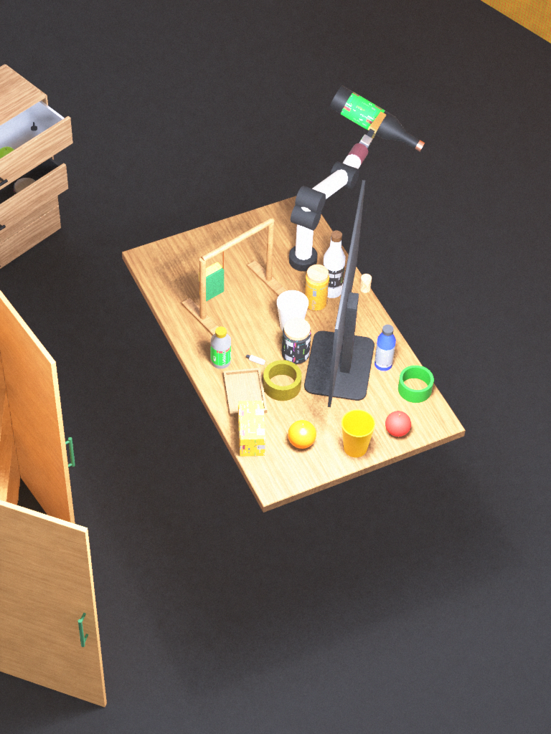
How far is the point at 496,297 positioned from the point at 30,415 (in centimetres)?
185.7

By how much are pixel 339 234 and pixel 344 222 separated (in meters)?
1.579

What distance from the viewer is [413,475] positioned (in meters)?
5.385

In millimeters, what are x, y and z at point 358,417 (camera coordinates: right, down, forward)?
(216, 132, 4304)

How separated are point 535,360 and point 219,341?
1.653m

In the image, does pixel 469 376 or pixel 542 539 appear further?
pixel 469 376

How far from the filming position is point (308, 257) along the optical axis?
4.706 m

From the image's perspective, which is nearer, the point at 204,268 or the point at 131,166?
the point at 204,268

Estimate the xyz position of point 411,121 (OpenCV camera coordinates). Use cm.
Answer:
(52.8, -95.4, 641.8)

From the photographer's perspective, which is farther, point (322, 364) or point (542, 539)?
point (542, 539)

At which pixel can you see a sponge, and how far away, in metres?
(214,281), 4.513 metres

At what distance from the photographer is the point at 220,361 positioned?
4.473m

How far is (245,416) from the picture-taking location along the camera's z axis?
4.307 meters

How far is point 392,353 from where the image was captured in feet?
14.640

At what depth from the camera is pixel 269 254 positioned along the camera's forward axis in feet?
15.077

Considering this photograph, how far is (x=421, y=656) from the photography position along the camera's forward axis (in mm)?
4975

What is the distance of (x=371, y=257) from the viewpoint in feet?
19.589

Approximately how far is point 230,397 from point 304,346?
9.55 inches
